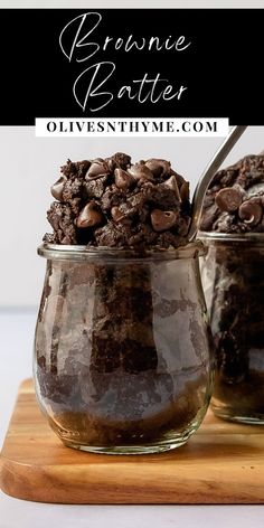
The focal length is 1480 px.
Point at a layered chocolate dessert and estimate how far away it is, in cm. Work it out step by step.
Pixel: (121, 310)
Edge pixels: (119, 153), (130, 451)
Apparent size = sqrt((130 - 119)^2 + (451 - 153)^2) = 298 px
Actual size: about 11.8 cm
Depth = focal length * actual size / apparent size = 1480 * 11.8 / 298 = 58.6 cm
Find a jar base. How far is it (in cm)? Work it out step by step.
Pixel: (133, 448)
Edge pixels: (66, 446), (187, 440)
Apparent size = sqrt((187 - 66)^2 + (446 - 440)^2) = 121 px
Actual size: about 4.9 cm
Depth = focal length * actual size / apparent size = 1480 * 4.9 / 121 = 59.9 cm
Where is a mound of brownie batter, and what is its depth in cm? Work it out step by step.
Pixel: (120, 204)
Edge pixels: (52, 204), (189, 204)
Apparent size = 189 - 52 = 137 px
Actual size: about 5.5 cm
Depth = focal length * actual size / apparent size = 1480 * 5.5 / 137 = 59.4 cm
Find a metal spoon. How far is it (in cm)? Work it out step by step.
Pixel: (209, 177)
Edge pixels: (188, 238), (235, 126)
Apparent size = sqrt((235 - 188)^2 + (238 - 126)^2) = 121 px
Actual size: about 5.0 cm
Depth = focal length * actual size / apparent size = 1480 * 5.0 / 121 = 61.2 cm
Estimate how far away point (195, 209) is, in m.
0.604
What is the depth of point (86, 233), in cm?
59.0
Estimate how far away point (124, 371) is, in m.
0.579
